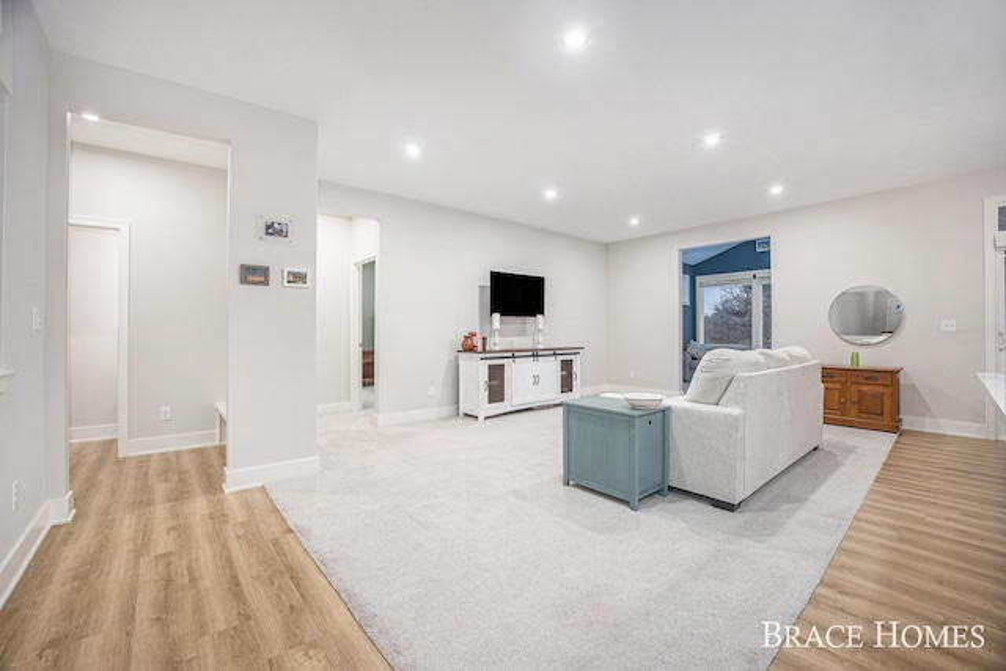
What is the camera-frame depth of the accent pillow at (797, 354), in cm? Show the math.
Edges: (776, 349), (813, 360)
True size across the line of sight ≈ 33.3 cm
Apparent size = √((813 − 776)² + (360 − 349)²) = 39 px
Focal length ≈ 440 px
Distance = focal length × true size ÷ apparent size = 440 × 33.3 ÷ 39 = 375.7 cm
